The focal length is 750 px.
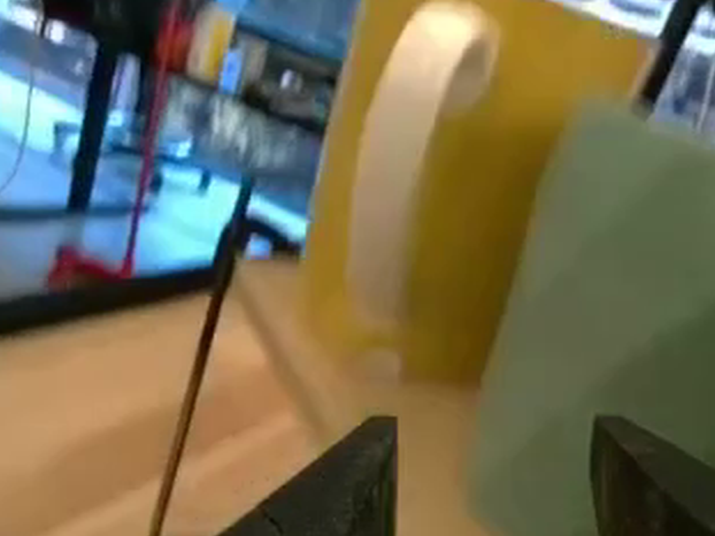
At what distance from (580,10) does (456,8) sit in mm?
33

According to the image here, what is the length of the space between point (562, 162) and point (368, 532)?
10.2cm

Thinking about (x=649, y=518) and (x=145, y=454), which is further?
(x=145, y=454)

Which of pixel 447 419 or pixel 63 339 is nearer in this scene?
pixel 447 419

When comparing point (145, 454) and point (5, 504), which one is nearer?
point (5, 504)

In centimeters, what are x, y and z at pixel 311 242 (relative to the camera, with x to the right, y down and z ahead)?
(-1.5, -0.8, 24.9)

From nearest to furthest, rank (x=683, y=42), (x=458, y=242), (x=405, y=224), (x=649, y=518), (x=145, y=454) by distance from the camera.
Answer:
(x=649, y=518) → (x=405, y=224) → (x=458, y=242) → (x=145, y=454) → (x=683, y=42)

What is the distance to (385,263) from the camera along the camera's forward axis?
0.655 feet

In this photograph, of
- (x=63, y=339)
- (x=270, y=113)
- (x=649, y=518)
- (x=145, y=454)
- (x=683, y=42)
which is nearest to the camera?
(x=649, y=518)

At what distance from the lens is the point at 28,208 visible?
324.0 cm

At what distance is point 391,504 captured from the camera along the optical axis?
0.091 m

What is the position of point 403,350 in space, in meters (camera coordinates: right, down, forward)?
(0.015, 0.026, 0.234)

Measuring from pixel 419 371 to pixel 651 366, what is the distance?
0.108m

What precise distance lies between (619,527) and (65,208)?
353.1cm

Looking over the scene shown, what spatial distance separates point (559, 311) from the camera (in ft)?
0.503

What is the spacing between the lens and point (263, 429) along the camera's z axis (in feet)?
1.533

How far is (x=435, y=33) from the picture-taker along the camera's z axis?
0.171m

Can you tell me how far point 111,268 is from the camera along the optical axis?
9.164 feet

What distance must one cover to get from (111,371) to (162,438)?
7.1 cm

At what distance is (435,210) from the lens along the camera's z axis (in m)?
0.211

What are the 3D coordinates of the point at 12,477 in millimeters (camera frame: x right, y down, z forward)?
(-162, 99, 359)

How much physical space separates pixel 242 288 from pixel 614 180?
0.161 m

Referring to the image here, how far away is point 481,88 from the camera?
7.77 inches
